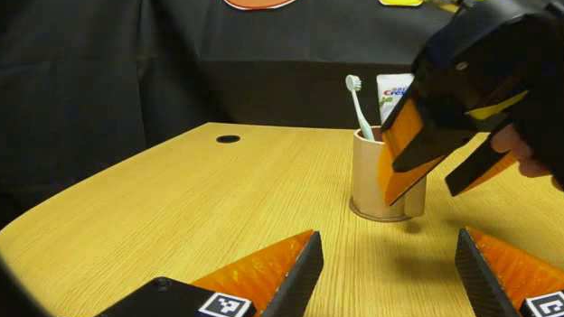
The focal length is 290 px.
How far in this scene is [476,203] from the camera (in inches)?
11.90

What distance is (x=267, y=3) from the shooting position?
0.621 meters

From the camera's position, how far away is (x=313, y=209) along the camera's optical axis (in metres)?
0.344

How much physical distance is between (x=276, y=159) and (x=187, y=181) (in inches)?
6.50

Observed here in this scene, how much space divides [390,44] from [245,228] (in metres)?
0.542

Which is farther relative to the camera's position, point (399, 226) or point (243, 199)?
point (243, 199)

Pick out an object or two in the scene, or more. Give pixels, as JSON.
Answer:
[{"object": "toothpaste", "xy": [389, 92]}]

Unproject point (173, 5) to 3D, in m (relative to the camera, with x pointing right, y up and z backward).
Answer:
(-0.340, 0.428, -0.652)

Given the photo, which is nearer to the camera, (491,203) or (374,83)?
(491,203)

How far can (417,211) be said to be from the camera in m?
0.292

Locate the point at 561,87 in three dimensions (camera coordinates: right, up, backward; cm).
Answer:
(13.7, 3.8, -9.0)

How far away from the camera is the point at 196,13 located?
0.658 m

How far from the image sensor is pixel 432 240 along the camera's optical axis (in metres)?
0.253

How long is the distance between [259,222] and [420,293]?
0.187m

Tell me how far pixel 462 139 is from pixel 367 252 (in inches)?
6.26

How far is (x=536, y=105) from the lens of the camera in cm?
10.9

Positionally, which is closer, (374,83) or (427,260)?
(427,260)

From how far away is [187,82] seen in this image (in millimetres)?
746
